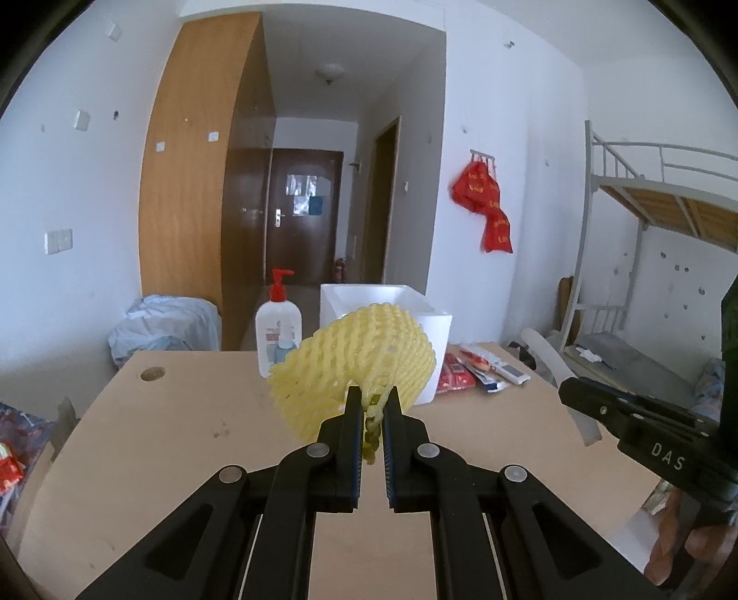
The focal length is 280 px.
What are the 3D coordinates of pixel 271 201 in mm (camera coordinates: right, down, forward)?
(-1368, -1662, 3529)

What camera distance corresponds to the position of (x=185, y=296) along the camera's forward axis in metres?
1.462

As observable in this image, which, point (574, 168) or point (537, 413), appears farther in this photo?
point (574, 168)

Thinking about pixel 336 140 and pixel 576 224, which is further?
pixel 336 140

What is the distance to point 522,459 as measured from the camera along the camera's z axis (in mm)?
329

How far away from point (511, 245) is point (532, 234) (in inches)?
11.33

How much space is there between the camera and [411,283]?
1.952m

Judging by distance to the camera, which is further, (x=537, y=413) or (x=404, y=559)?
(x=537, y=413)

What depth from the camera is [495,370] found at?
0.560 meters

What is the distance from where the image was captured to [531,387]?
0.518 m

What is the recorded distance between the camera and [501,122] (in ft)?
4.705

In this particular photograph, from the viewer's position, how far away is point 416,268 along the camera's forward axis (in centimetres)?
186.1

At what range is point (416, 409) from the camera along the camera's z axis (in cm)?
44.4

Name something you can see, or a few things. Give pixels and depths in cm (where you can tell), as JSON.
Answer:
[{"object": "dark door", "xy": [305, 217], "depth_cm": 374.0}, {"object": "yellow foam net sleeve", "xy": [360, 356]}, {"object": "tall wooden wardrobe", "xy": [194, 185], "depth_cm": 125.0}, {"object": "metal bunk bed", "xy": [664, 194]}]

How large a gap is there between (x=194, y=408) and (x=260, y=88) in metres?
2.510

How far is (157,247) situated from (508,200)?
2.273 m

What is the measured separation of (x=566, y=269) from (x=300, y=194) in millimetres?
3392

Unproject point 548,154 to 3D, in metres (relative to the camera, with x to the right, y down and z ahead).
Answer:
(1.377, -1.292, 1.596)
